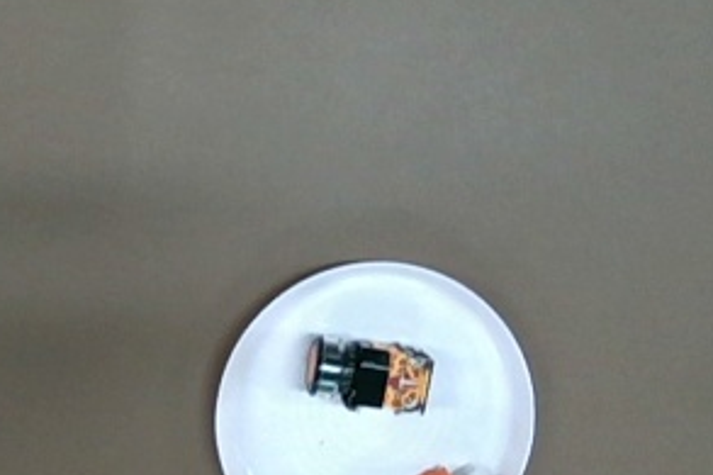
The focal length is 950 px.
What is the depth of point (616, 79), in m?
0.547
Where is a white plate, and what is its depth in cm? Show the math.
Position in the image: (312, 464)
Edge pixels: (215, 418), (531, 418)
Size in pixels = 531 - 215 = 316 px
Actual size ≈ 18.4 cm
Distance = focal length * actual size / size in pixels = 950 * 18.4 / 316 = 55.3 cm
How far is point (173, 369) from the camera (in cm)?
55.0
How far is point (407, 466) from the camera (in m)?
0.556
